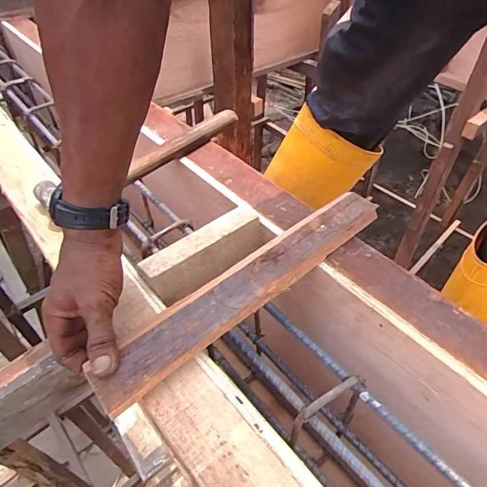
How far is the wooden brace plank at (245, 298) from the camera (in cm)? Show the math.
Edge pixels: (96, 393), (375, 205)
Actual span ≈ 34.7 cm
Span in pixels = √((375 - 96)² + (393 - 205)²) = 336 px
Focal length ≈ 380 px
Distance from the camera = focal length × actual span / span in pixels = 380 × 34.7 / 336 = 39.2 cm
